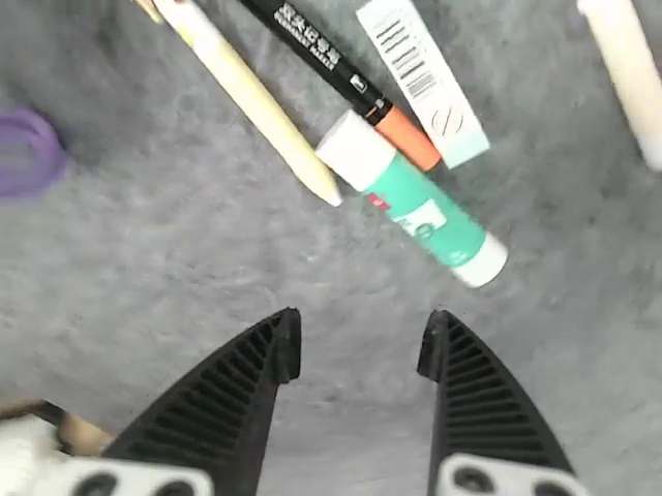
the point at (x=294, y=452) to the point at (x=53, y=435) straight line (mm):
129
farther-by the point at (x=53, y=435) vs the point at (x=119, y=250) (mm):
51
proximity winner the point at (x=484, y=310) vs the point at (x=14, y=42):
point at (x=14, y=42)
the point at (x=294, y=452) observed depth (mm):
250
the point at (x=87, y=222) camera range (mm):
194
